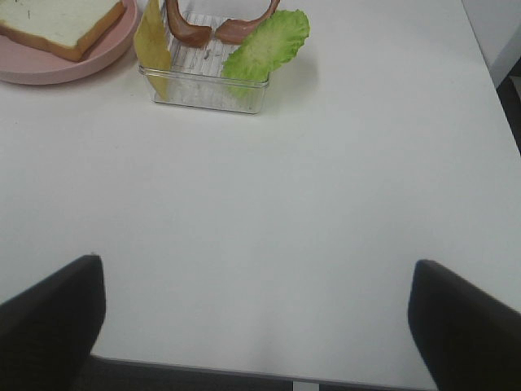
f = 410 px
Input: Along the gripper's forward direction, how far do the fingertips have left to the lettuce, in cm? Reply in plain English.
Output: Counting only the direction the gripper points, the lettuce is ahead of the jaw tips by 34.7 cm.
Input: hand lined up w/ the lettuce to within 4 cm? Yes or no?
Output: No
